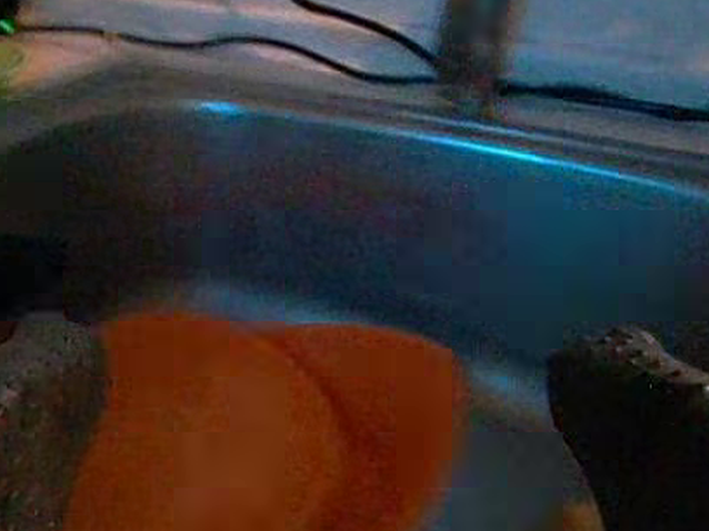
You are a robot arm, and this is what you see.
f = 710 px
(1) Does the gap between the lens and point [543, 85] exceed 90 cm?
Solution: No.
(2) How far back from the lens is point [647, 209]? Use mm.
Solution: 402 mm.
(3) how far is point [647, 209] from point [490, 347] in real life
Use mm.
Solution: The distance is about 131 mm.
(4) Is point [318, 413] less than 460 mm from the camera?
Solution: Yes.
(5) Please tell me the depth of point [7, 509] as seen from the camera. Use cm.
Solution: 6.6 cm, roughly.
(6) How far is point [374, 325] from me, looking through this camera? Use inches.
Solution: I'd say 19.6 in.
